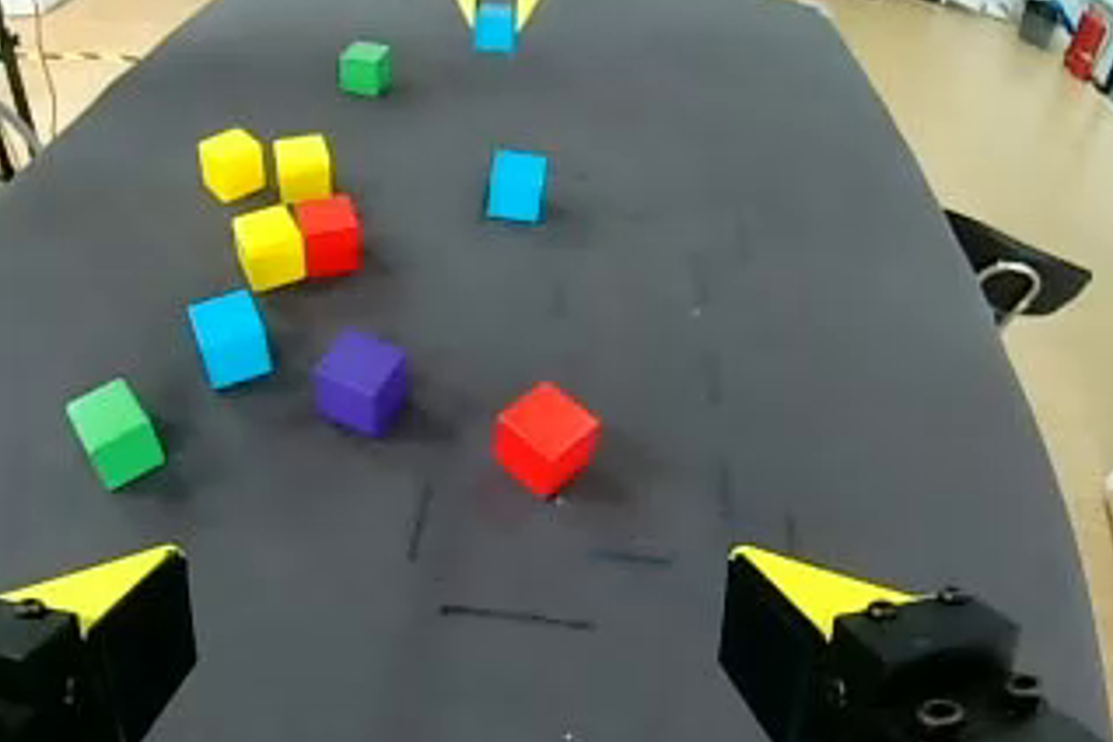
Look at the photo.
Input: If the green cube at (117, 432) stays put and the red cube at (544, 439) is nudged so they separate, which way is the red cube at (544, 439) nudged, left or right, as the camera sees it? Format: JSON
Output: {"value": "right"}
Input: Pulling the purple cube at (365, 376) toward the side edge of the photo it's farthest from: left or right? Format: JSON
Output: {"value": "right"}
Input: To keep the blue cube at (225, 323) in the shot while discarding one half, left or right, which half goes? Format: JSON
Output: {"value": "right"}
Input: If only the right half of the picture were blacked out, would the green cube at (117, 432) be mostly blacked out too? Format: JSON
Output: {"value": "no"}
